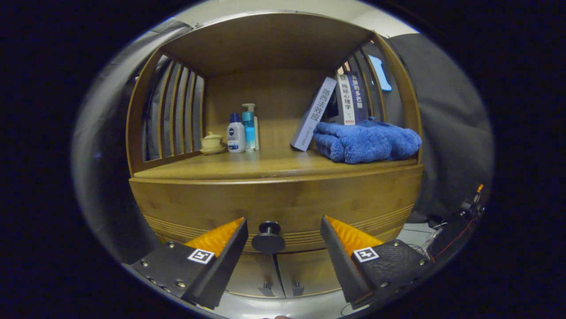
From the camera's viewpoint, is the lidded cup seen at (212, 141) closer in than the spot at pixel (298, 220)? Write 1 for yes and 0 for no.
0

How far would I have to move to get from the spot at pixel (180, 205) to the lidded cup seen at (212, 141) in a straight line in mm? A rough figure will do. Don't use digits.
two hundred ninety-five millimetres

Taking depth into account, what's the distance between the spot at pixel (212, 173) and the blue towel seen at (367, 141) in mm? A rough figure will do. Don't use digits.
two hundred nine millimetres

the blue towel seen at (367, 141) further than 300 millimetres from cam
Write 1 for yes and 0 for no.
0

